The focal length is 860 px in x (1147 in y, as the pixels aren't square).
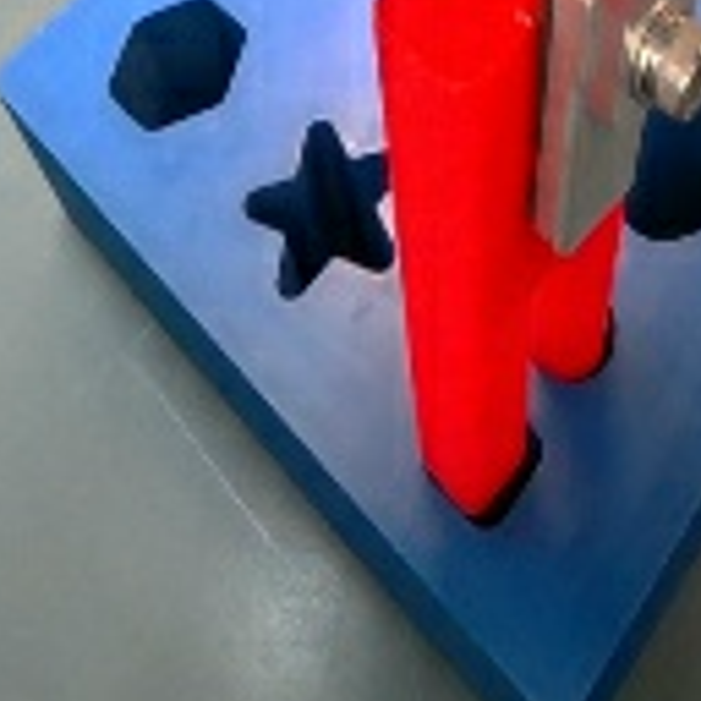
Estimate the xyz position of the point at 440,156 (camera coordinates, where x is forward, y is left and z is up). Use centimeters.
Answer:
(12.6, -1.4, 2.2)

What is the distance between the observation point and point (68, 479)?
280 mm

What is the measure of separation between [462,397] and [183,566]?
4.83 inches

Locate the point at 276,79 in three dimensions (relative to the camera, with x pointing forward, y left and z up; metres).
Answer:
(0.260, 0.021, 0.061)

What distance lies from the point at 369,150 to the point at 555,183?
4.64 inches

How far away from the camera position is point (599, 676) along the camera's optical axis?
17.6 cm

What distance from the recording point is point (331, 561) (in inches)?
9.89

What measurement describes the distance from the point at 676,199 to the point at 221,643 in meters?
0.17

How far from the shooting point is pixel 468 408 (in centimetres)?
17.0

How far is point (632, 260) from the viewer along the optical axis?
212mm

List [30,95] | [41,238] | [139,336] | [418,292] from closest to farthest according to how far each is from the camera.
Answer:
[418,292] → [30,95] → [139,336] → [41,238]

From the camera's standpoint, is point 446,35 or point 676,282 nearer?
point 446,35

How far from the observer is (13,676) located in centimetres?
25.8

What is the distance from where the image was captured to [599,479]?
0.19 m

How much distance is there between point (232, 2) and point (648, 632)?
18.8 cm

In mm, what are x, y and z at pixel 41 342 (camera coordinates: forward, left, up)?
(303, 102, 2)

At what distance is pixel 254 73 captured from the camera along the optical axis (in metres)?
0.26

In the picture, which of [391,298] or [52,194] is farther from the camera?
[52,194]

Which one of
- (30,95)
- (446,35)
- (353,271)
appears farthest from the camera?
(30,95)

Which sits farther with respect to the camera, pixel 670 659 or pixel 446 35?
pixel 670 659

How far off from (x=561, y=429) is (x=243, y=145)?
4.42 inches

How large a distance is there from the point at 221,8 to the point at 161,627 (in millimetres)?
143

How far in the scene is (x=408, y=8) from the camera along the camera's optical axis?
12.3 centimetres
